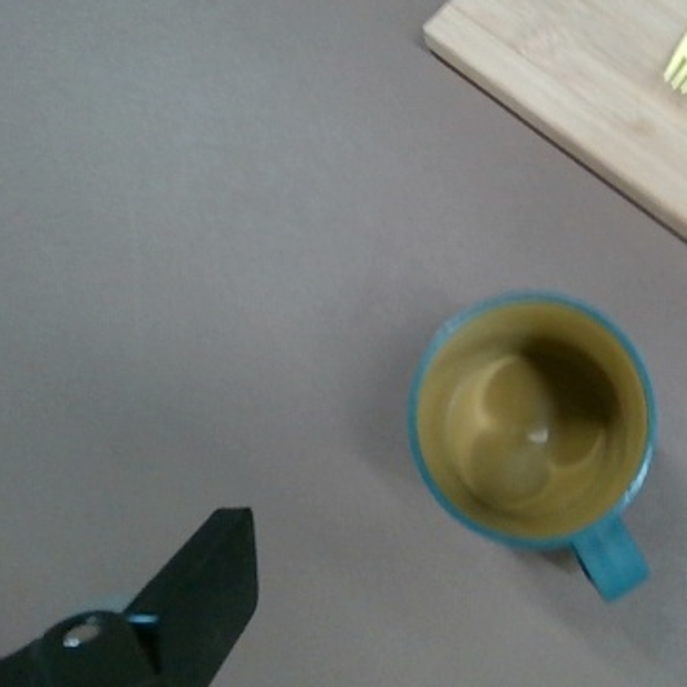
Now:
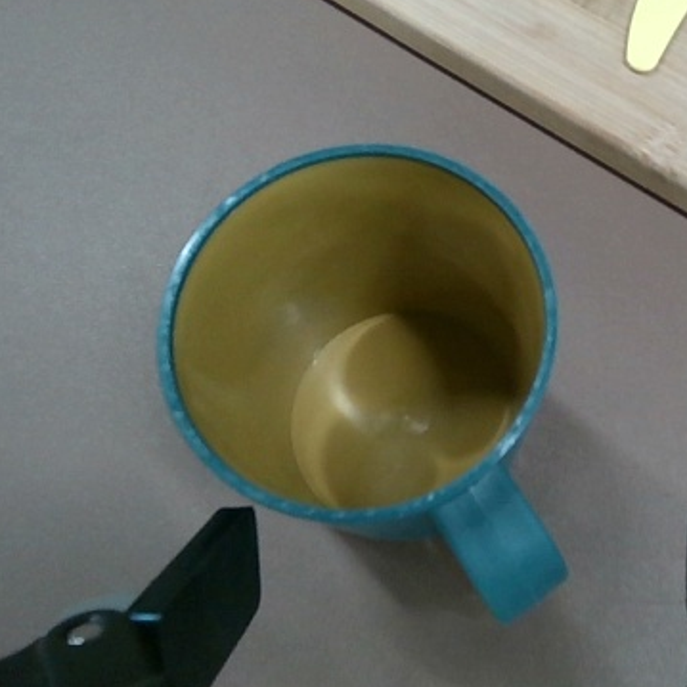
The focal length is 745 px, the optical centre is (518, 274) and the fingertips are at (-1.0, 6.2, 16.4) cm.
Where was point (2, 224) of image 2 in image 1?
[230, 266]
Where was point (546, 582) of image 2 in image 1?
[635, 581]
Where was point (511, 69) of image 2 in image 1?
[616, 161]
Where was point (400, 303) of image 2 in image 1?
[524, 348]
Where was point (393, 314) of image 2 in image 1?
[519, 355]
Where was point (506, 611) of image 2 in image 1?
[610, 596]
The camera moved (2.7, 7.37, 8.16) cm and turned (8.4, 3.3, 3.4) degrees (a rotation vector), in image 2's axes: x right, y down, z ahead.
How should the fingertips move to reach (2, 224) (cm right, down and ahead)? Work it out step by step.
Match in image 1: (230, 266)
Lens distortion: small
With the camera's turn undone = (230, 266) rotated by (-8.4, -3.3, -3.4) degrees = (179, 396)
Shift in x = 179 - 2 = 177 px
Pixels from centre = 179 - 518 = -339 px
Depth = (focal length * move right - pixels from centre * move ahead) / shift = (745 * 2.7 - (-339) * 8.16) / 177 = (2011.5 - (-2766.24)) / 177 = 4777.74 / 177 = 27.0 cm
Right of the camera: about -19.0 cm
Down from the camera: about -1.8 cm
Offset = (right, down, depth) - fingertips = (-19.0, -1.8, 27.0) - (-1.0, 6.2, 16.4) = (-18.0, -8.0, 10.6) cm
Between the fingers? no
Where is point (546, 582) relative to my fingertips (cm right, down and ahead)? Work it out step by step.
Match in image 1: (635, 581)
Lens distortion: small
With the camera's turn undone = (635, 581) rotated by (-8.4, -3.3, -3.4) degrees = (621, 708)
Shift in y = 708 - 582 = 126 px
Pixels from centre = 708 - 274 = 434 px
Depth = (focal length * move down - pixels from centre * move ahead) / shift = (745 * 7.37 - 434 * 8.16) / 126 = (5490.65 - 3541.44) / 126 = 1949.21 / 126 = 15.5 cm
Right of the camera = (x - centre x) * depth / focal length = (546 - 518) * 15.5 / 745 = 0.6 cm
Down from the camera = (y - centre y) * depth / focal length = (582 - 274) * 15.5 / 745 = 6.4 cm
Offset = (right, down, depth) - fingertips = (0.6, 6.4, 15.5) - (-1.0, 6.2, 16.4) = (1.6, 0.2, -0.9) cm
Between the fingers? yes
